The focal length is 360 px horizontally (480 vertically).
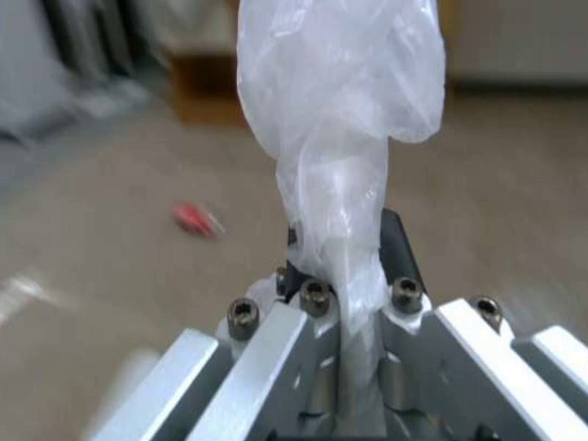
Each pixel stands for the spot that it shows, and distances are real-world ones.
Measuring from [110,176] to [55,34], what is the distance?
52.69 inches

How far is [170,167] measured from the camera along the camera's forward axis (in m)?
1.28

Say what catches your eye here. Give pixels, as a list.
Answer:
- clear plastic wad (341, 81)

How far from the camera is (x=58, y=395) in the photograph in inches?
27.56

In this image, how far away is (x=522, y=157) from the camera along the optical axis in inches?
42.72

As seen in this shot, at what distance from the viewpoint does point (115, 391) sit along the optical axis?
687 millimetres

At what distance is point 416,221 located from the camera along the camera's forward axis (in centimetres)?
93.4

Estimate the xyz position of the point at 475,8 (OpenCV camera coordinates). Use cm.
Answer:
(74.8, -65.8, 142.4)

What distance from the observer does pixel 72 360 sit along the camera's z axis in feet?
2.47

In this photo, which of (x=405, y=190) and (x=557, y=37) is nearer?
(x=405, y=190)

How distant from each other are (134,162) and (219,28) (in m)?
0.56

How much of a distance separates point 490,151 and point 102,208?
4.099 feet

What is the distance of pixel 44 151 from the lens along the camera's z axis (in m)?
1.49

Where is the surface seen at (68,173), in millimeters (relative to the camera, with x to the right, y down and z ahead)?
(-830, -130, 1332)

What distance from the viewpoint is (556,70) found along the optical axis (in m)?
1.40

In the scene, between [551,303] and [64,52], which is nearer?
[551,303]

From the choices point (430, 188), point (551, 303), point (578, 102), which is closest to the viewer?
point (551, 303)

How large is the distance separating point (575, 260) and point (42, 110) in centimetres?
226.3
